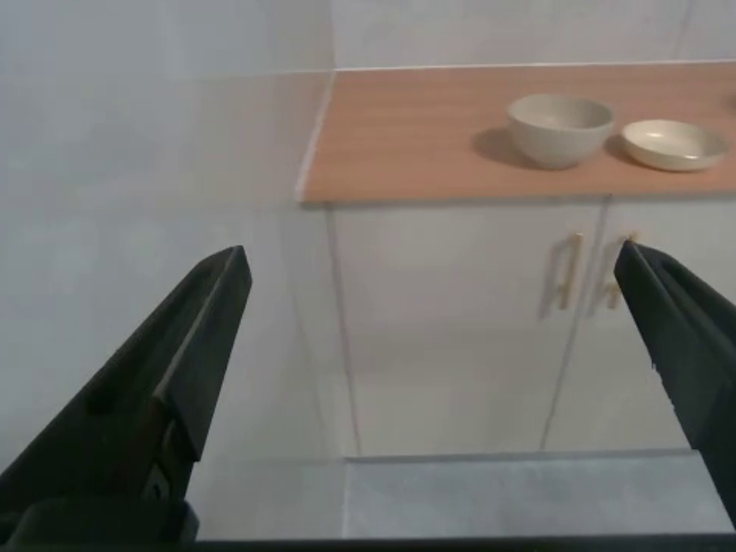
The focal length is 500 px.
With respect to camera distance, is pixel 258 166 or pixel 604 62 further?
pixel 604 62

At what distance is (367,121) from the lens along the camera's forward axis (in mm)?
825

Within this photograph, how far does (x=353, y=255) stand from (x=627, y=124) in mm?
492

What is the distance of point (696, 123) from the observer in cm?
78.1

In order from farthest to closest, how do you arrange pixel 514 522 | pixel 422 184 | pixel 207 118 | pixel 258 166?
pixel 514 522, pixel 422 184, pixel 258 166, pixel 207 118

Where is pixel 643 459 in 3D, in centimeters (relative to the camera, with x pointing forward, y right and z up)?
(109.1, 62.9, -41.9)

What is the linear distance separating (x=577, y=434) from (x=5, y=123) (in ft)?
3.485

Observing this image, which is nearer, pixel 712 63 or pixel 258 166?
pixel 258 166

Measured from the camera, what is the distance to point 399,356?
2.814 feet

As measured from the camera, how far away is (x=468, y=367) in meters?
0.878

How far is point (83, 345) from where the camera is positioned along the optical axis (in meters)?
0.231

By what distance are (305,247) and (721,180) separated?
56.1 cm

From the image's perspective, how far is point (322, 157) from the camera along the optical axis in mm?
707

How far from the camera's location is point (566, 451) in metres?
1.122

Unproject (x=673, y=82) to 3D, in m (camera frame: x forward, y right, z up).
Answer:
(0.965, 0.616, 0.391)

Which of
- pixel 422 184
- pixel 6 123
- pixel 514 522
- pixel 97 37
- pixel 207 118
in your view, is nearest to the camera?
pixel 6 123

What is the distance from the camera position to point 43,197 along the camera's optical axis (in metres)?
0.208

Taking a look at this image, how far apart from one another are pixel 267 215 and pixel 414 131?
364 mm

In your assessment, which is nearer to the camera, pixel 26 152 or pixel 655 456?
pixel 26 152

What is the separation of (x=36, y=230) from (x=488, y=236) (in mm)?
581

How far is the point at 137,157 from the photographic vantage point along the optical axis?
0.277 meters

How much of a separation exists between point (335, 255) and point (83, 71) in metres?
0.492

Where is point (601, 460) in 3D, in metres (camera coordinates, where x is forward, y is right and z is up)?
(1.103, 0.536, -0.424)
